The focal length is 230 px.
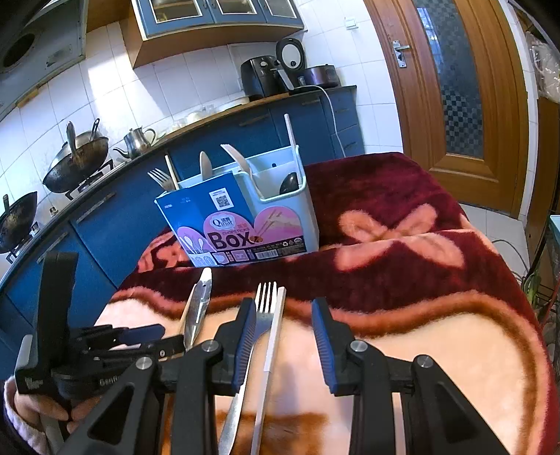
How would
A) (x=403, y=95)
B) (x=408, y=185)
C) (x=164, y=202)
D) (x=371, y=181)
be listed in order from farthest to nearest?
(x=403, y=95) → (x=371, y=181) → (x=408, y=185) → (x=164, y=202)

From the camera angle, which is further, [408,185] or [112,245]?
[112,245]

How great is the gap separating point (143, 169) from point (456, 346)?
30.49 inches

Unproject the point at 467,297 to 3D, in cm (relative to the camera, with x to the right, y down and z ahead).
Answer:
(16.0, 5.6, 13.5)

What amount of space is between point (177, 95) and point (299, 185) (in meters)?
1.192

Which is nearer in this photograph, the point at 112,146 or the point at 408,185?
the point at 408,185

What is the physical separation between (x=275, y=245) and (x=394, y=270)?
13.5 cm

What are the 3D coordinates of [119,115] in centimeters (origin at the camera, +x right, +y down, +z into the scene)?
(-81.1, -59.1, 82.4)

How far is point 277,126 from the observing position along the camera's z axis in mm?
913

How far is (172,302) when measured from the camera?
9.87 inches

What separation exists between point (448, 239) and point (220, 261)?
11.03 inches

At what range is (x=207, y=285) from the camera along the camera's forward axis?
254 millimetres

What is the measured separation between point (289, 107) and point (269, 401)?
105.3cm

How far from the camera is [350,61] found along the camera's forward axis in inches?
44.23

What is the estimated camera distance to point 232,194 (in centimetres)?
22.6

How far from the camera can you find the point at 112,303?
0.975 feet

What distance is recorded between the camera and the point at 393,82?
39.92 inches

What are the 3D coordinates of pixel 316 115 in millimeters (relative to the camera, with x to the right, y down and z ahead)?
(187, -584, 1063)

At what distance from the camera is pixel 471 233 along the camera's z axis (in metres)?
0.190

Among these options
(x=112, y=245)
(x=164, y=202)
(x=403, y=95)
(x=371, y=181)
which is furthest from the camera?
(x=403, y=95)

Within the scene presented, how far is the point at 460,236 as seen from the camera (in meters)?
0.192

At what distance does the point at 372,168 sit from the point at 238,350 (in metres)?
0.426

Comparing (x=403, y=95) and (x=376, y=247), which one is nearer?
(x=376, y=247)
